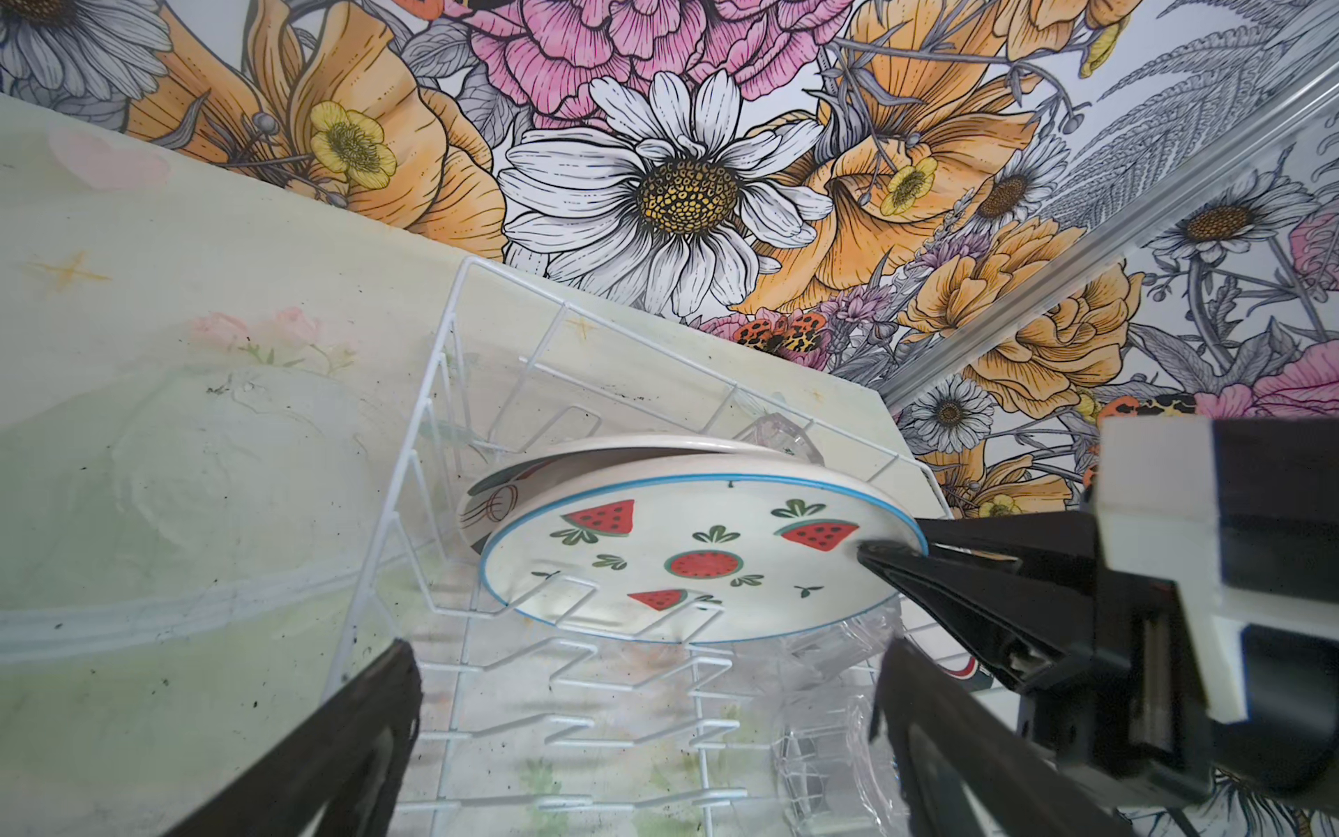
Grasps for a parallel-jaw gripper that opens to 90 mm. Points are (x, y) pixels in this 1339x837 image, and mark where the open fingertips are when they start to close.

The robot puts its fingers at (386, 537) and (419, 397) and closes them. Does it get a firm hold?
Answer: No

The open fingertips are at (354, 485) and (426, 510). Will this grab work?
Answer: Yes

